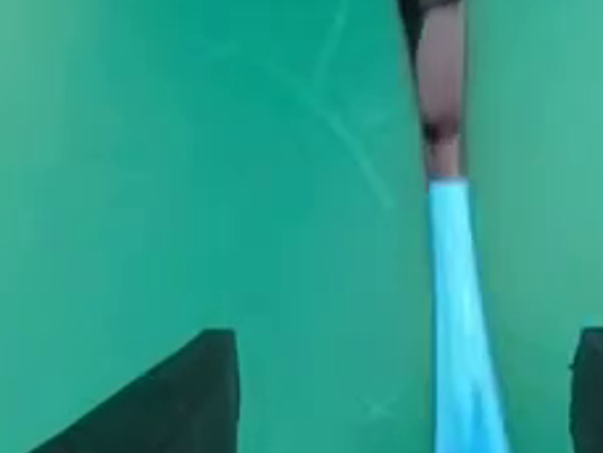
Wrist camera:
**Question:** Camera-to-spot at (472, 240) range?
**Answer:** about 20.6 cm

**Question:** How far away does the spot at (464, 233) sit from the point where this was shot?
**Answer:** about 20.6 cm

**Question:** If I'm looking through this camera, how far away is the spot at (30, 217)?
**Answer:** about 23.9 cm

**Question:** If you measured from the camera, would the spot at (238, 122) or the spot at (125, 443) be closer?
**Answer:** the spot at (125, 443)

**Question:** If I'm looking through this camera, how far away is the spot at (293, 359)?
**Answer:** about 21.0 cm

**Question:** How far back from the lens is the spot at (46, 167)?
**Answer:** about 24.2 cm

